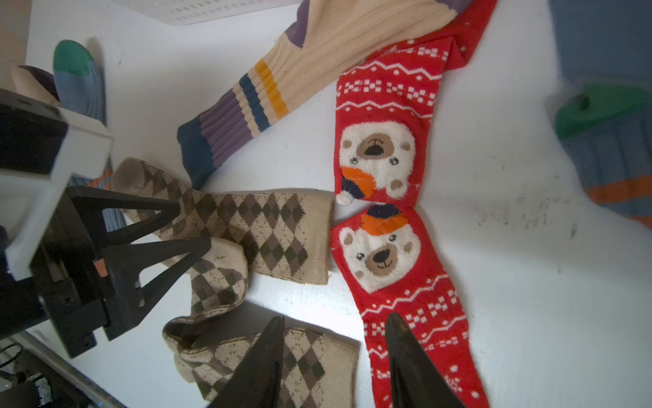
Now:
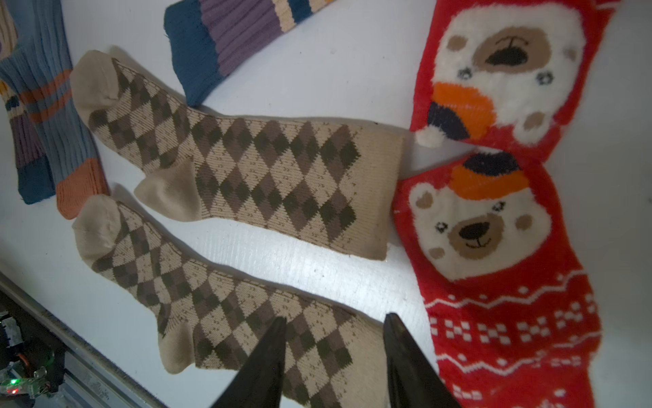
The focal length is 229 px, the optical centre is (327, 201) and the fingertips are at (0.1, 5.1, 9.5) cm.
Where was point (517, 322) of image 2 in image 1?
[405, 315]
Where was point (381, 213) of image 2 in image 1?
[321, 251]
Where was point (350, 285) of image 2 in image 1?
[311, 308]
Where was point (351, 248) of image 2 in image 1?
[305, 278]
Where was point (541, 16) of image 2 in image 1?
[386, 128]
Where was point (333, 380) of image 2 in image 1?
[312, 392]
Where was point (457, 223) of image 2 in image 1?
[370, 252]
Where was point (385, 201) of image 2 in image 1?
[323, 242]
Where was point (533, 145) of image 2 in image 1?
[401, 198]
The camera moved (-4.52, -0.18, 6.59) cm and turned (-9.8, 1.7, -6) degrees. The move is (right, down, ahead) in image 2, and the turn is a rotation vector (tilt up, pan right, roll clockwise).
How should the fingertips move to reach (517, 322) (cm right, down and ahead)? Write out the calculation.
In image 1: (405, 315)
Lens distortion: small
With the camera's turn undone = (405, 315) rotated by (9.8, -1.7, 6) degrees = (383, 275)
Shift in x = 383 − 517 = -134 px
Pixels from centre = 383 − 327 = 56 px
Depth = (focal length × move right − pixels from centre × move ahead) / shift = (229 × (-4.52) − 56 × 6.59) / (-134) = (-1035.08 − 369.04) / (-134) = -1404.12 / (-134) = 10.5 cm
Right of the camera ≈ 8.7 cm
Down from the camera ≈ 5.2 cm
Offset = (right, down, depth) − fingertips = (8.7, 5.2, 10.5) − (0.1, 5.1, 9.5) = (8.6, 0.1, 1.0) cm
Would the fingertips close on that exact spot? no
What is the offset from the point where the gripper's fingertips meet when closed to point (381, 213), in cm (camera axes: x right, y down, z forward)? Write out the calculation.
In image 1: (321, 251)
Lens distortion: small
With the camera's turn undone = (321, 251) rotated by (9.8, -1.7, 6) degrees = (311, 210)
Shift in x = 311 − 381 = -70 px
Pixels from centre = 311 − 327 = -16 px
Depth = (focal length × move right − pixels from centre × move ahead) / shift = (229 × (-4.52) − (-16) × 6.59) / (-70) = (-1035.08 − (-105.44)) / (-70) = -929.64 / (-70) = 13.3 cm
Right of the camera = (x − centre x) × depth / focal length = (381 − 327) × 13.3 / 229 = 3.1 cm
Down from the camera = (y − centre y) × depth / focal length = (213 − 201) × 13.3 / 229 = 0.7 cm
Offset = (right, down, depth) − fingertips = (3.1, 0.7, 13.3) − (0.1, 5.1, 9.5) = (3.0, -4.4, 3.8) cm
Would the fingertips close on that exact spot? no
